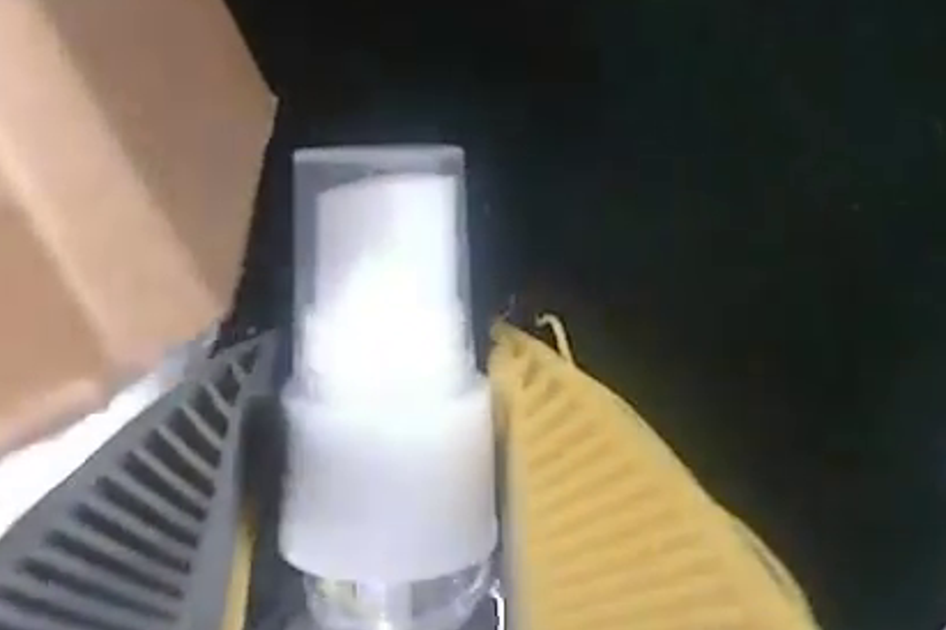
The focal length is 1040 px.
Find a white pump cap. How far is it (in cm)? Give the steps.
Position in the image: (390, 488)
Endpoints: (295, 365), (473, 365)
Size in pixels = 473 - 295 = 178 px
Real size ~ 2.0 cm
Distance from the camera = focal length * real size / size in pixels = 1040 * 2.0 / 178 = 11.7 cm
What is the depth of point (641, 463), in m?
0.105
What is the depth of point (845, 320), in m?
0.128
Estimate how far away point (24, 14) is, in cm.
6.2
